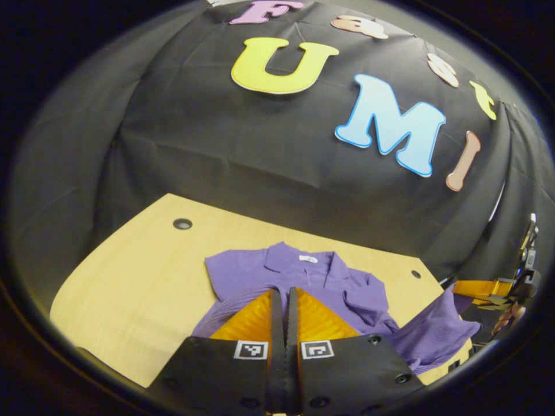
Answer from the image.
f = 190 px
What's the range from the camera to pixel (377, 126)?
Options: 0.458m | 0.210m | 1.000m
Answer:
0.458m
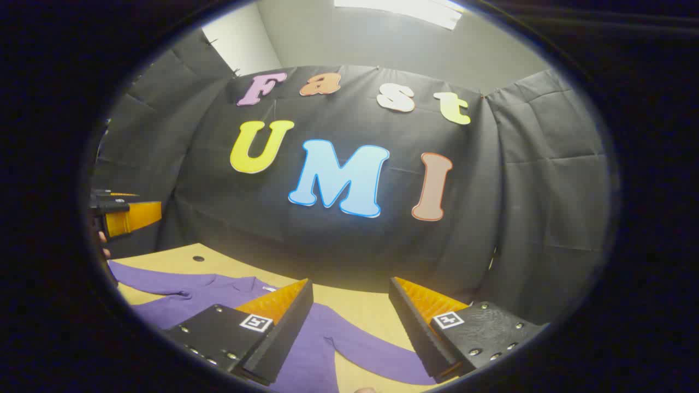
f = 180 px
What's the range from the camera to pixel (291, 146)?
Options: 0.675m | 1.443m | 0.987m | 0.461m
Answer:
0.675m
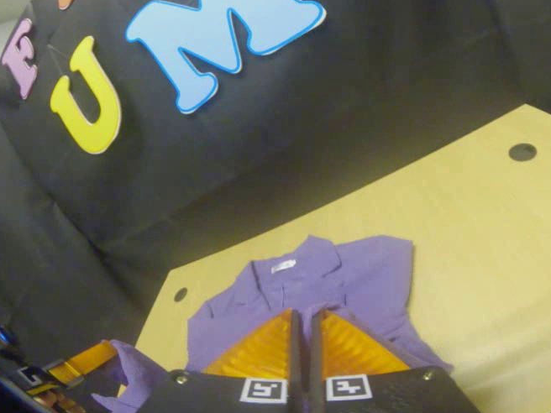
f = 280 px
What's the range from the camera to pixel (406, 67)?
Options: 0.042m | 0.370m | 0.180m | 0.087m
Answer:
0.370m
